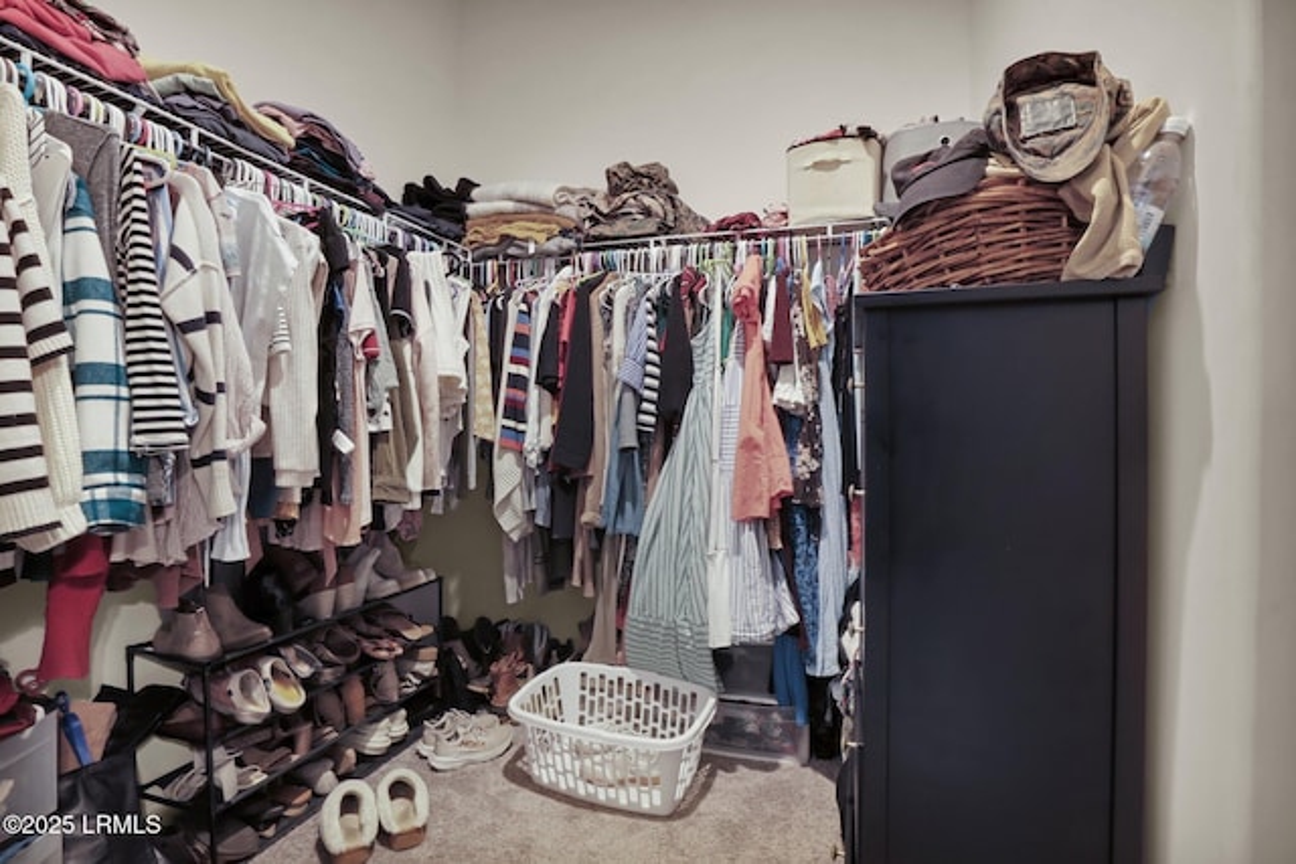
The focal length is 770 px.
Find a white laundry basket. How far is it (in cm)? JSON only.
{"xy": [614, 735], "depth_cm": 217.4}
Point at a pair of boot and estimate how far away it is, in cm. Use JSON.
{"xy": [207, 628], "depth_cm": 201.4}
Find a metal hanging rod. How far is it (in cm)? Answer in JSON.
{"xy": [740, 235], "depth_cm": 267.4}
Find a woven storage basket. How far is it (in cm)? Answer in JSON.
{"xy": [975, 239], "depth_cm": 134.1}
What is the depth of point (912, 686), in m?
1.36
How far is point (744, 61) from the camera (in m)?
3.02
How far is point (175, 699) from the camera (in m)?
2.08
